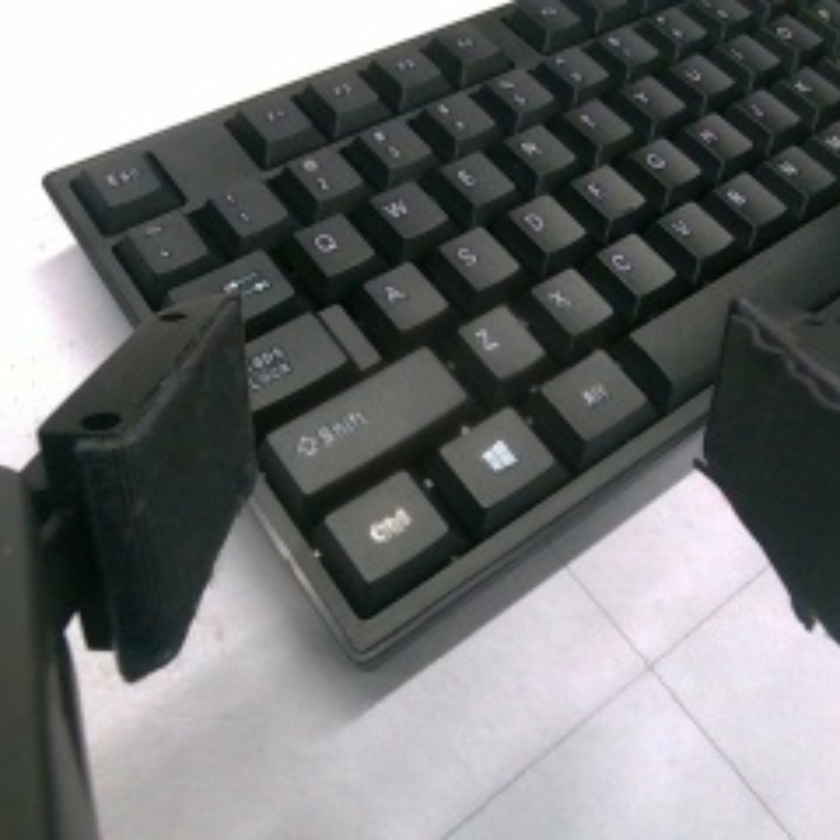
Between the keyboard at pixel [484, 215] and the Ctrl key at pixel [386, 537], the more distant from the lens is the keyboard.
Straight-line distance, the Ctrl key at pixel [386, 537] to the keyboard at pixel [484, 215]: 3 in.
